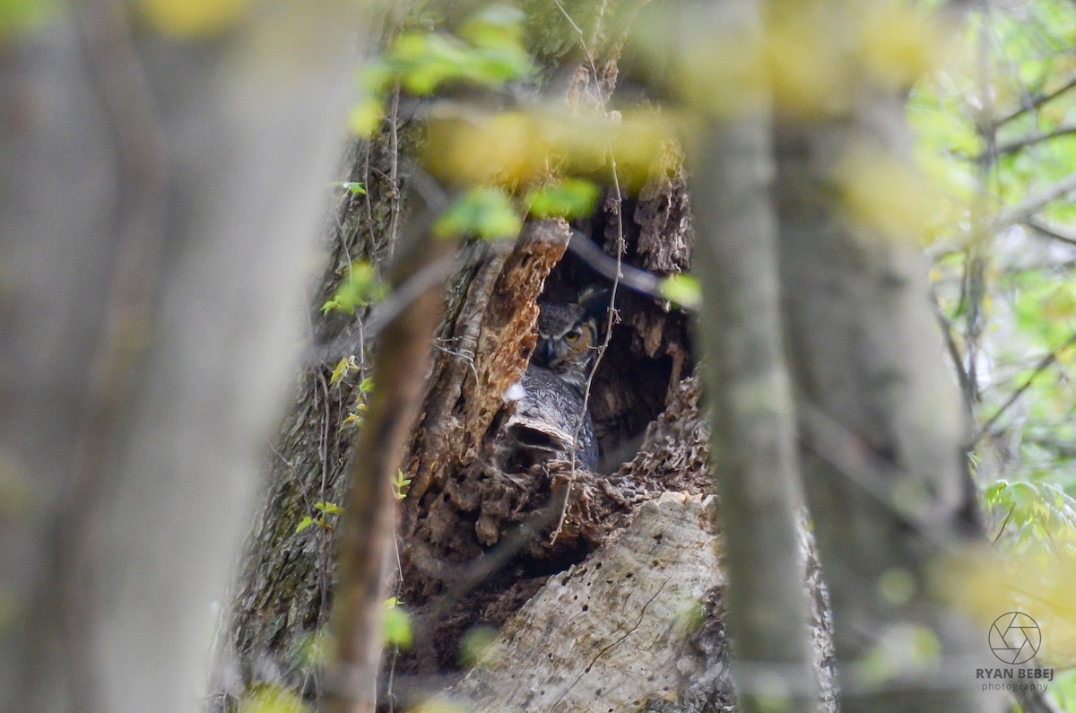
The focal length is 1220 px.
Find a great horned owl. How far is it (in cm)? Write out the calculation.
Position in the image: (559, 387)
Edges: (539, 461), (585, 291)
Apparent span = sqrt((585 - 539)^2 + (461 - 291)^2) = 176 px
Physical span: about 23.5 cm
Depth = focal length * physical span / apparent span = 1220 * 23.5 / 176 = 162.9 cm
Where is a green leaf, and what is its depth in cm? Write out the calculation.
Position in the image: (480, 215)
Edges: (434, 224), (516, 213)
Apparent span = sqrt((516 - 434)^2 + (224 - 213)^2) = 83 px
Physical span: about 5.7 cm
Depth = focal length * physical span / apparent span = 1220 * 5.7 / 83 = 83.8 cm
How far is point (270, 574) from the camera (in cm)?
111.8
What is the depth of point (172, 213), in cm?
55.3
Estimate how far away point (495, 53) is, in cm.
77.8
